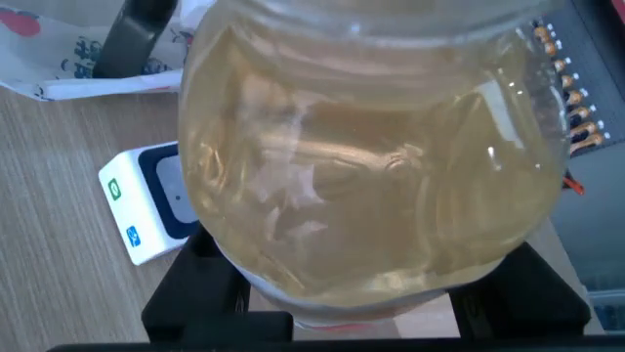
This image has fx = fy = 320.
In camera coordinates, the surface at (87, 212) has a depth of 28.0 cm.
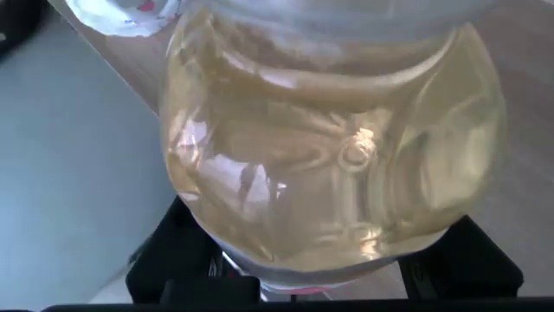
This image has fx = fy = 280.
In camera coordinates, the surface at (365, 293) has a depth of 30.0 cm.
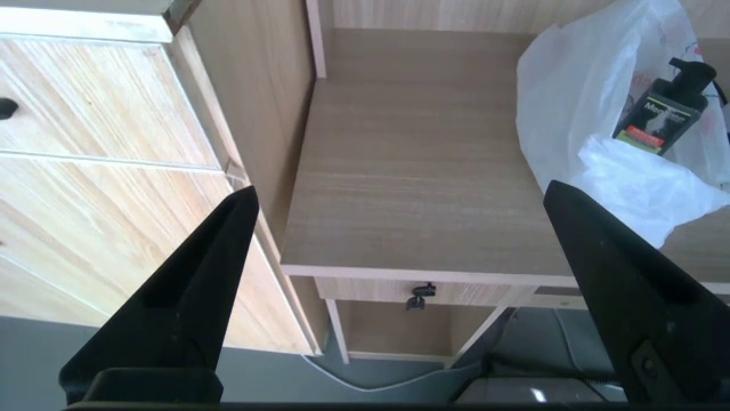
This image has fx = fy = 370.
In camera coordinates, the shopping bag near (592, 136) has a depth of 33.7 cm.
